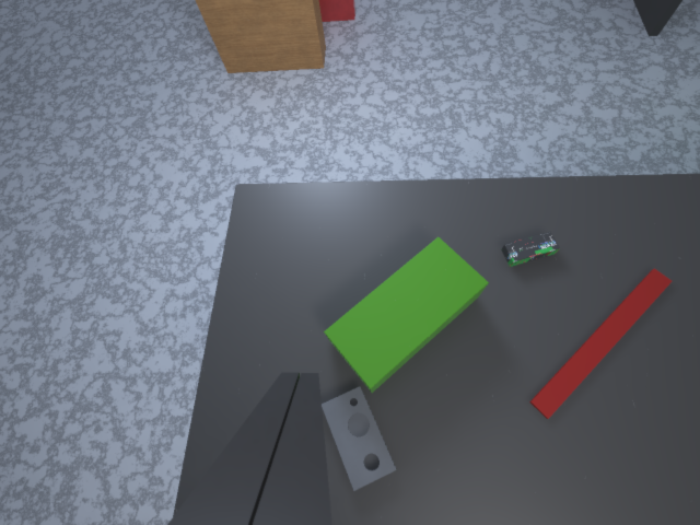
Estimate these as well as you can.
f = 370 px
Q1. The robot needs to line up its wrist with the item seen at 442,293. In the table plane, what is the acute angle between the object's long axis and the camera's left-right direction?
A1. 40 deg

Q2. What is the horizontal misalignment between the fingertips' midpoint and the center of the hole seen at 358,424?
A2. 1.6 cm

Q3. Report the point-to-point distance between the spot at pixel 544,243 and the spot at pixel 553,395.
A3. 20.6 cm

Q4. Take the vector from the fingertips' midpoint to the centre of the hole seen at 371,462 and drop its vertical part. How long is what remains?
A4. 5.8 cm

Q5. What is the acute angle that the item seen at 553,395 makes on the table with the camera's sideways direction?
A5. 41 deg

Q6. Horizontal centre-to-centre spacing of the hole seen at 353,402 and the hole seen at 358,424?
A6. 2.7 cm

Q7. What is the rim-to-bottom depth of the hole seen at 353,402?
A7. 0.9 cm

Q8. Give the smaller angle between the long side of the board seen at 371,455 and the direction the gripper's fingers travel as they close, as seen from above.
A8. 65 deg

